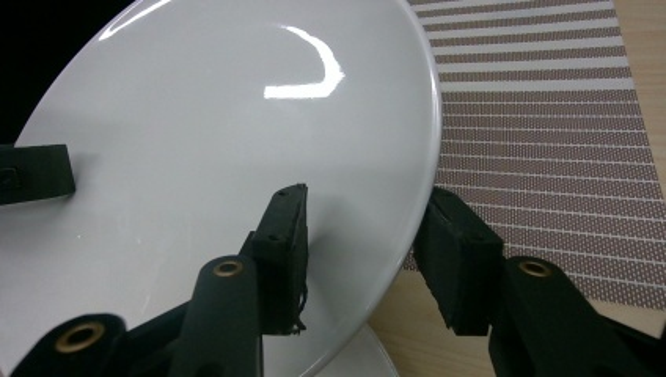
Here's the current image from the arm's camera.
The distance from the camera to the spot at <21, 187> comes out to 14.4cm.
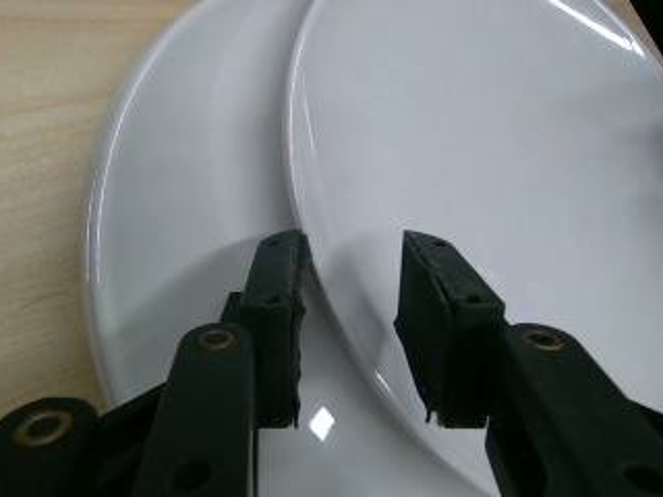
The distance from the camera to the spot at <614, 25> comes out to 20.0cm.
